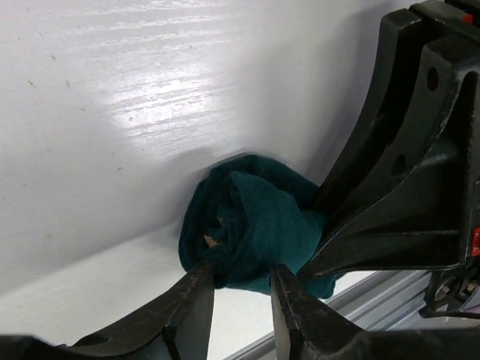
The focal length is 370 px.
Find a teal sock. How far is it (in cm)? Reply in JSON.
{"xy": [252, 227], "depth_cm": 14.1}
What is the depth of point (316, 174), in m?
0.212
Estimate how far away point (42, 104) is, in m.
0.118
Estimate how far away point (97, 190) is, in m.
0.143
